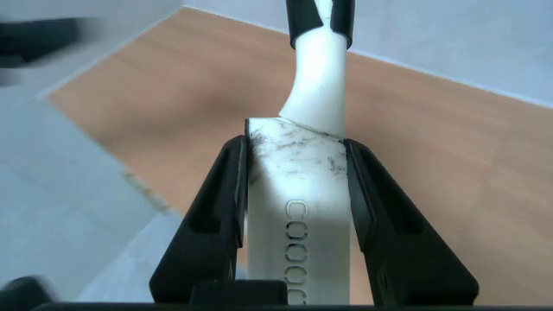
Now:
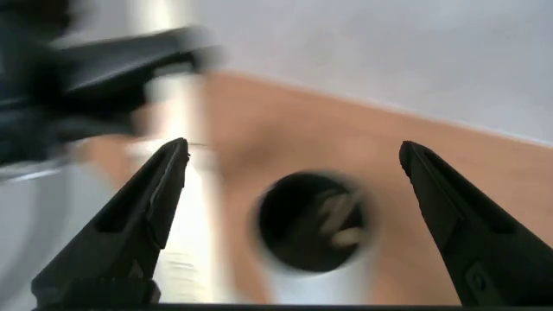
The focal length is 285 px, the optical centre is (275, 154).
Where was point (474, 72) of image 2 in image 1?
[494, 18]
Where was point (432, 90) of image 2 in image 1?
[443, 38]
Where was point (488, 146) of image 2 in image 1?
[494, 102]
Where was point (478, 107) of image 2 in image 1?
[490, 59]
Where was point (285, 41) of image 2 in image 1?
out of view
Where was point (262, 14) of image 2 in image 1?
out of view
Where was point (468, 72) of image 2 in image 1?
[487, 19]
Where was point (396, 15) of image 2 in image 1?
out of view
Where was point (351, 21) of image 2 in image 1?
out of view
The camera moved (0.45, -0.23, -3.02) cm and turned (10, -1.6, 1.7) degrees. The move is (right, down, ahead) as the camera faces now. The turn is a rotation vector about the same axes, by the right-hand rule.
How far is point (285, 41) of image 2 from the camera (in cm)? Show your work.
In image 1: out of view, so can't triangulate
Depth by eye ≈ 83.9 cm
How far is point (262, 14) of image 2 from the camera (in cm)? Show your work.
In image 1: out of view, so can't triangulate
Depth by eye ≈ 83.1 cm
